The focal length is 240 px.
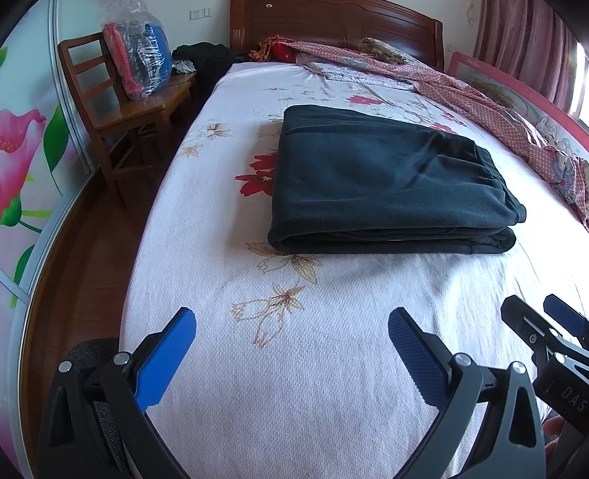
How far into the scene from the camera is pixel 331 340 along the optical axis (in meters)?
0.14

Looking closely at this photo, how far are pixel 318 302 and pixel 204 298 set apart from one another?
3.26 inches

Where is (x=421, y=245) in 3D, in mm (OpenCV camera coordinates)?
(118, 4, 196)

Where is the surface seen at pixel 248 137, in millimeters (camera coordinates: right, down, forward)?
(-67, -151, 321)

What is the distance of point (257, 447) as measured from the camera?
96mm

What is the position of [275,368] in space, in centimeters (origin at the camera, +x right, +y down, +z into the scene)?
(-1.2, 8.1, 13.1)

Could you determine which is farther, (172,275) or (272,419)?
(172,275)

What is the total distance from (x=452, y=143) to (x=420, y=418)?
32.3 cm

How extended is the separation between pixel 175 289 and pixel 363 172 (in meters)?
0.19

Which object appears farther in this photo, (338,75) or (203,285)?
(338,75)

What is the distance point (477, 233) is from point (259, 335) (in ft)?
0.71

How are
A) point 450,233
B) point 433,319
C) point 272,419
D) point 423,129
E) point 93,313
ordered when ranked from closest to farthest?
1. point 272,419
2. point 433,319
3. point 450,233
4. point 423,129
5. point 93,313

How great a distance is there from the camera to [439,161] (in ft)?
0.78

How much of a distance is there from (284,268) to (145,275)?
0.382ft

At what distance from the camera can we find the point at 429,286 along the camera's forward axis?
6.94 inches

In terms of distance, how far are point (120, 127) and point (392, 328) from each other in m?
0.95

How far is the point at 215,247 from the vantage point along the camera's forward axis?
0.19 m

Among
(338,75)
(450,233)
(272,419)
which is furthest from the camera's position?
(338,75)

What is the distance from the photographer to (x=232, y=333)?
5.66 inches

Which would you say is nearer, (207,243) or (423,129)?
(207,243)

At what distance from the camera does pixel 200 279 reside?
169 millimetres

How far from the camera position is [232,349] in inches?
5.39

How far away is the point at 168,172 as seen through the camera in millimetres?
260
